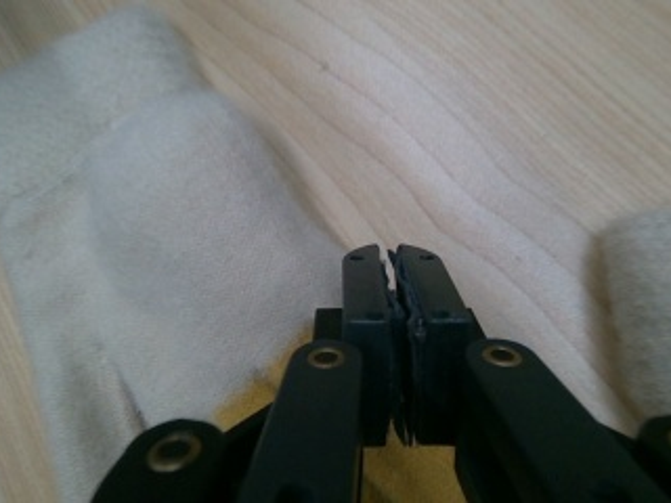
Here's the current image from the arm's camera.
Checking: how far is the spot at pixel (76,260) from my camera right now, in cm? Somewhere near 14.3 cm.
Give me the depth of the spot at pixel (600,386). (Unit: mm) 119 mm, roughly.
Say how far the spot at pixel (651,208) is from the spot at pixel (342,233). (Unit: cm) 9.2 cm or so.
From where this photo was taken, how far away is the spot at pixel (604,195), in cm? 13.3 cm from the camera.
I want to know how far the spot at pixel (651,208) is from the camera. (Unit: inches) 5.2 in, roughly.
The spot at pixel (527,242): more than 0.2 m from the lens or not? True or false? false
